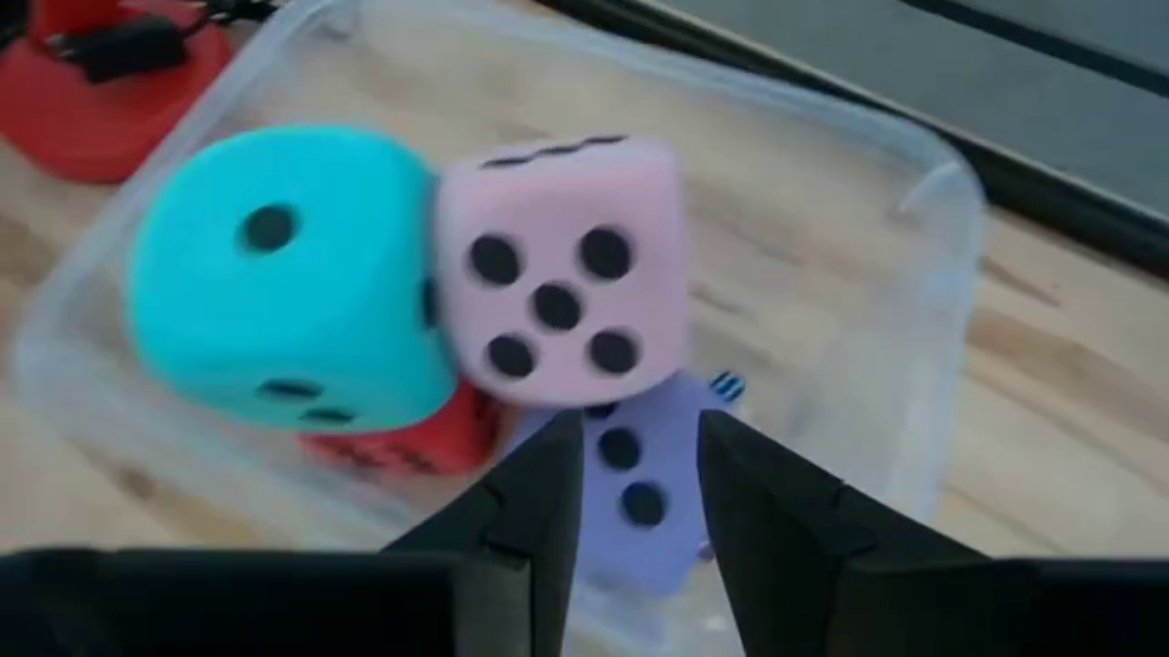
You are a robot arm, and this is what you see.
How wide is the small blue plastic die at pixel (285, 334), so I know how far to open the claw? Round it. Tell me briefly. The small blue plastic die at pixel (285, 334): about 3 inches.
What's the depth to the pink die at pixel (561, 243)? Round it. Tell me briefly. It's 7 inches away.
How much distance separates the camera from the small blue plastic die at pixel (285, 334)? Round it. Tell me briefly. Depth: 6 inches.
